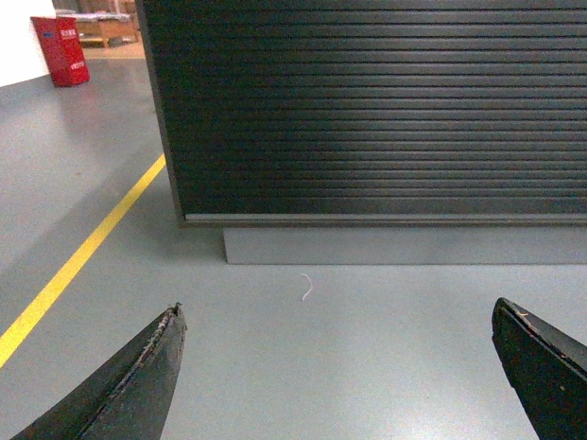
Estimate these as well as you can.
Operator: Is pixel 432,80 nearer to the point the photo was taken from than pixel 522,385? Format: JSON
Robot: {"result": false}
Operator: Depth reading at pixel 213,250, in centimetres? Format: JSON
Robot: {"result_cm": 109.2}
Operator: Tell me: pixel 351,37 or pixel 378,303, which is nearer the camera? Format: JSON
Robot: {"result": "pixel 351,37"}
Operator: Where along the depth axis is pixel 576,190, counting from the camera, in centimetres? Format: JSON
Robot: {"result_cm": 84.9}
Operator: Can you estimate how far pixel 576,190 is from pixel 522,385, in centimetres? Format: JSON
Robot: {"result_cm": 97.2}
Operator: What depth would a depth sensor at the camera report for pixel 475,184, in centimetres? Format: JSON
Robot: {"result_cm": 86.4}
